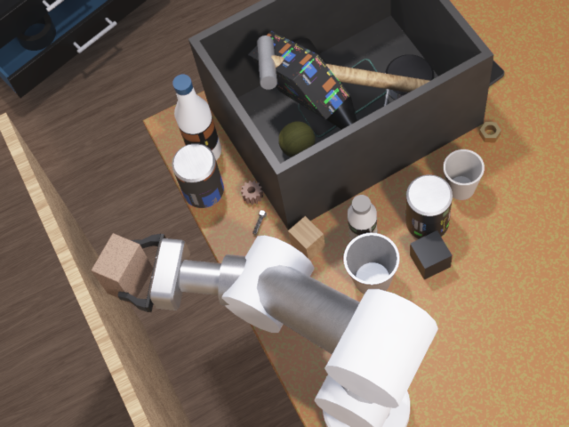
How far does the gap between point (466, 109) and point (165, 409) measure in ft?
2.59

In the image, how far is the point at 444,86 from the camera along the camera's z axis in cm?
169.0

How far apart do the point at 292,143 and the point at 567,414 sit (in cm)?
63.8

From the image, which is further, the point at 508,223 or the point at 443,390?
the point at 508,223

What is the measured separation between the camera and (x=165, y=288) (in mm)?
1639

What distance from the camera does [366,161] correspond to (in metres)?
1.76

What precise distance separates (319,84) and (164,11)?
5.181 feet

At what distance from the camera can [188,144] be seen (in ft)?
5.92

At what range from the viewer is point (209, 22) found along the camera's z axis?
3121mm

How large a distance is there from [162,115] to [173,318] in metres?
0.90

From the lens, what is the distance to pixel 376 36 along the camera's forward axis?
198.4 cm

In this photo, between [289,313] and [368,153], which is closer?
[289,313]

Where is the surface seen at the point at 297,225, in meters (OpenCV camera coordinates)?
(0.022, 0.020, 1.777)

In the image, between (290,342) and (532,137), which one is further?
(532,137)

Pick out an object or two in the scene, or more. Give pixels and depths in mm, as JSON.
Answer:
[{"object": "can", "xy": [428, 205], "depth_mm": 1709}]

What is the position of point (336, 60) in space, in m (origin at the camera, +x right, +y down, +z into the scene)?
(0.097, -0.283, 1.970)

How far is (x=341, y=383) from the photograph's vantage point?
1.38 metres

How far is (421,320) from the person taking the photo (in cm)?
132.6
